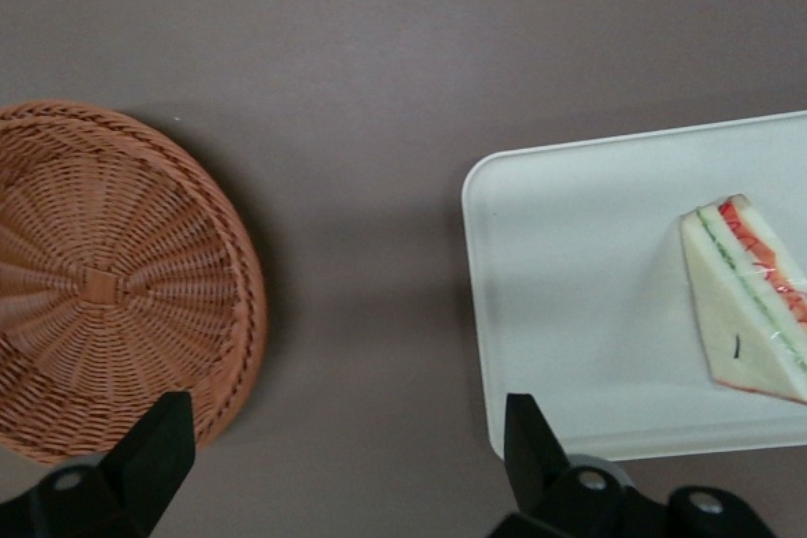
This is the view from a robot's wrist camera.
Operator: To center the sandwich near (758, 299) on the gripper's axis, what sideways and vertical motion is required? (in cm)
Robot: Right by 25.6 centimetres; down by 2.5 centimetres
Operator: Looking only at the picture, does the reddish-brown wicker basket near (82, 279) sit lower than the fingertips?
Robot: No
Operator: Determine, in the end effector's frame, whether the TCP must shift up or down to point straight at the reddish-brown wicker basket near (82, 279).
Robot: Down
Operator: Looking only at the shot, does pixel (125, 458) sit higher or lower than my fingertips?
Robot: Lower
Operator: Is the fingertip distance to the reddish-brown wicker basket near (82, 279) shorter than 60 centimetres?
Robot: Yes
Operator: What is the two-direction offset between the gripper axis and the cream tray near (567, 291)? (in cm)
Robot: Right by 15.2 centimetres; down by 3.9 centimetres
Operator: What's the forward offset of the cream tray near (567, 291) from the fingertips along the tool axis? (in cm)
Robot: 25.2 centimetres
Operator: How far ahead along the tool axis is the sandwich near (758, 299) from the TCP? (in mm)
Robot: 183 millimetres
